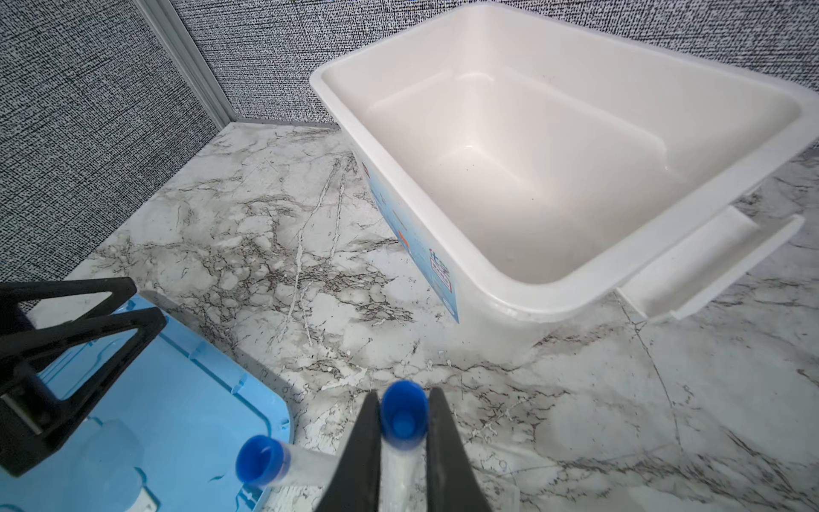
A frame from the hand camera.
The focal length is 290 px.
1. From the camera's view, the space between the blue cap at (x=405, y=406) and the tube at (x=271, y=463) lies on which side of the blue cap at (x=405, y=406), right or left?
Left
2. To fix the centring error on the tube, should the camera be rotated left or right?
Left
